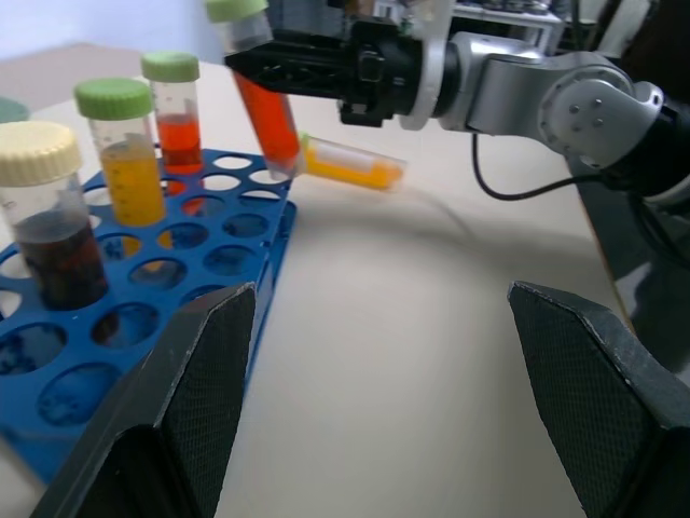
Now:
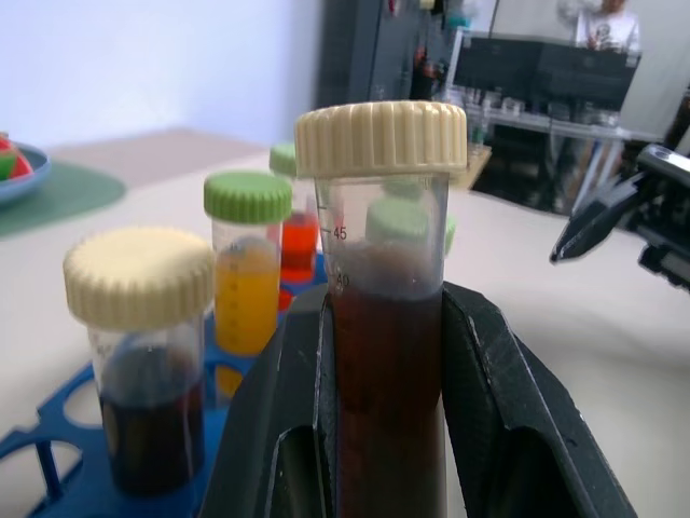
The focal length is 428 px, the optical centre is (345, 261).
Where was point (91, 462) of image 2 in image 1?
[23, 296]
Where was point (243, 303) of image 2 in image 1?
[128, 185]
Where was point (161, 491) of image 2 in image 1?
[75, 305]
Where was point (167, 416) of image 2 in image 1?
[66, 252]
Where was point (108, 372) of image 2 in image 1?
[15, 223]
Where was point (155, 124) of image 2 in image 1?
[52, 40]
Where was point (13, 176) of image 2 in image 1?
out of view
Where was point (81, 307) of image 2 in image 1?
out of view
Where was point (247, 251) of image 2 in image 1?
[120, 142]
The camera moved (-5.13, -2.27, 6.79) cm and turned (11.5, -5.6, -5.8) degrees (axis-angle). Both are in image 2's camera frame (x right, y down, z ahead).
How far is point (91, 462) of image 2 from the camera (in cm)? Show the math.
In image 1: (23, 296)
Lens distortion: small
With the camera's turn undone = (23, 296) rotated by (-11.5, 5.6, 5.8) degrees = (70, 350)
Parallax in y = 350 - 462 = -112 px
Pixels from centre = 350 - 261 = 89 px
Depth = (focal length × move down - pixels from centre × move ahead) / parallax = (428 × (-2.27) - 89 × 6.79) / (-112) = (-971.56 - 604.31) / (-112) = -1575.87 / (-112) = 14.1 cm
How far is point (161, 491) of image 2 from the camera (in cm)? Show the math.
In image 1: (75, 305)
Lens distortion: small
With the camera's turn undone = (75, 305) rotated by (-11.5, 5.6, 5.8) degrees = (115, 364)
Parallax in y = 364 - 491 = -127 px
Pixels from centre = 364 - 261 = 103 px
Depth = (focal length × move down - pixels from centre × move ahead) / parallax = (428 × (-2.27) - 103 × 6.79) / (-127) = (-971.56 - 699.37) / (-127) = -1670.93 / (-127) = 13.2 cm
